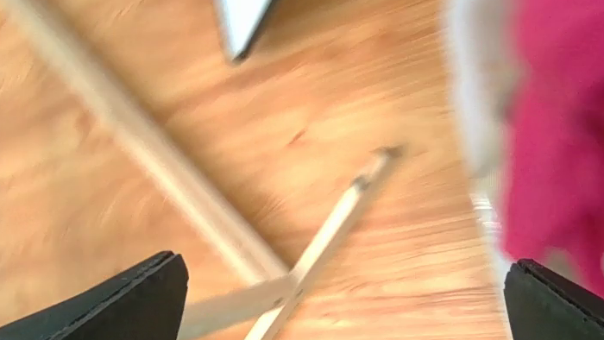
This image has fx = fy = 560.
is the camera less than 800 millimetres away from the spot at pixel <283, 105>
Yes
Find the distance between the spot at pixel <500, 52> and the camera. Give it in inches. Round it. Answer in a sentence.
The range from the camera to the spot at pixel <500, 52> is 11 inches.
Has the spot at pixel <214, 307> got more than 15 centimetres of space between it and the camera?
Yes
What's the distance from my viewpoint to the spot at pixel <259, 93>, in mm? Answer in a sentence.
The range from the camera to the spot at pixel <259, 93> is 481 millimetres.
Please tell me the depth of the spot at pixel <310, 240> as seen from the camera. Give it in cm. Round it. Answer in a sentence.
The spot at pixel <310, 240> has a depth from the camera of 45 centimetres.
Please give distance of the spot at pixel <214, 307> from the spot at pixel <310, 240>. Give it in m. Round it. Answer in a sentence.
The segment joining the spot at pixel <214, 307> and the spot at pixel <310, 240> has a length of 0.11 metres.
